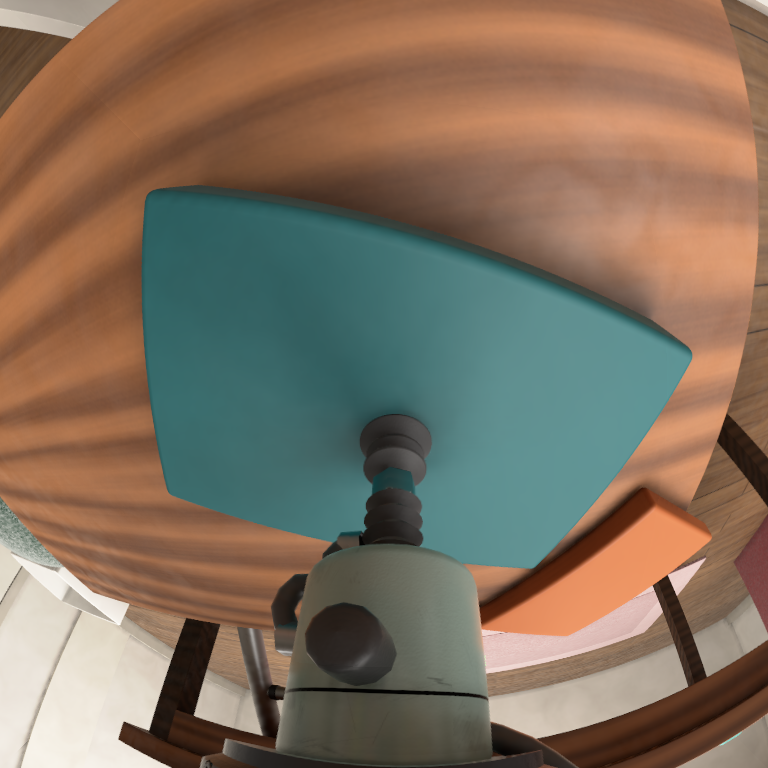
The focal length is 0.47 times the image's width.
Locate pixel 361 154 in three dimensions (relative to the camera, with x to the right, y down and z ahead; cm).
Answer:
(-0.8, -7.8, 10.6)

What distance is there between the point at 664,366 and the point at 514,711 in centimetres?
425.9

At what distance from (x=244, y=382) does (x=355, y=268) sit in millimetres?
54

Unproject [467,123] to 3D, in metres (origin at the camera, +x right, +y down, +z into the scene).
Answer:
(0.028, -0.088, 0.098)

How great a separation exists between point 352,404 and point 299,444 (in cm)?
2.7

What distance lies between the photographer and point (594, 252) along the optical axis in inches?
4.61

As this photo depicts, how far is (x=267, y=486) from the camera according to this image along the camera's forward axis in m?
0.140

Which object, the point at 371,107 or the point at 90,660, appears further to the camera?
the point at 90,660

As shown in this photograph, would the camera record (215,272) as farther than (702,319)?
No

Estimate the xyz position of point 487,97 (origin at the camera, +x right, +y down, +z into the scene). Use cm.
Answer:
(3.5, -9.8, 9.2)

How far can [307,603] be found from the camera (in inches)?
2.44

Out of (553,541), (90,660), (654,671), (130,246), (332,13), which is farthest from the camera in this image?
(654,671)

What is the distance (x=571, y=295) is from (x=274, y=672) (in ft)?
11.326

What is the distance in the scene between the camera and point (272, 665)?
83.86 inches

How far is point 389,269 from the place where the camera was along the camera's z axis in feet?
0.308

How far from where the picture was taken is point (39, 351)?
15.1cm

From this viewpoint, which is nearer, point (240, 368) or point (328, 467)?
point (240, 368)

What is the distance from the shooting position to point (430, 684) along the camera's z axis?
42 millimetres

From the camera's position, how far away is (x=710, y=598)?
1647 millimetres

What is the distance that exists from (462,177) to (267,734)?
0.952m

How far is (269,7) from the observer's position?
0.074 m

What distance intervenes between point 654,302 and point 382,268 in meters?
0.123

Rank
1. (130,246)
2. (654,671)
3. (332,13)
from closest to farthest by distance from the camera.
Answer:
(332,13) < (130,246) < (654,671)
